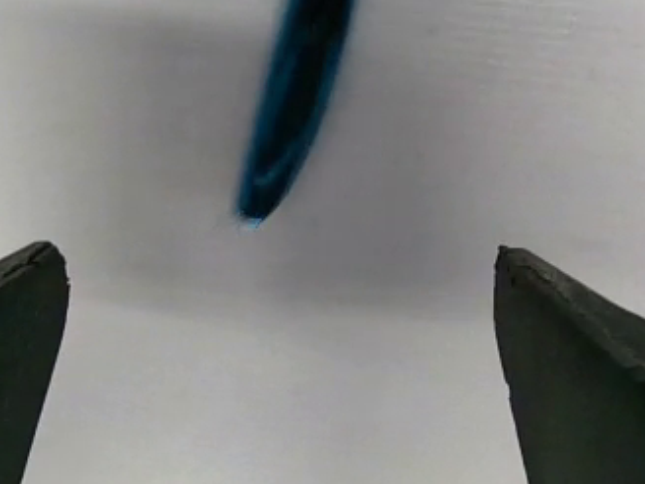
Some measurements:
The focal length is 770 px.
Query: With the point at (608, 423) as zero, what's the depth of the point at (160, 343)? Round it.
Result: 0.15 m
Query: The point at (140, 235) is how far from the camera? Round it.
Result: 0.22 m
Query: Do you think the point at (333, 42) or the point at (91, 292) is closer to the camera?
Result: the point at (333, 42)
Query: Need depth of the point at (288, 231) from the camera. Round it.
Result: 0.22 m
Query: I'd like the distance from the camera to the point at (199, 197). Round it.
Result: 0.21 m
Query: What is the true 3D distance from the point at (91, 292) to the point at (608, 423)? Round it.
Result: 0.17 m
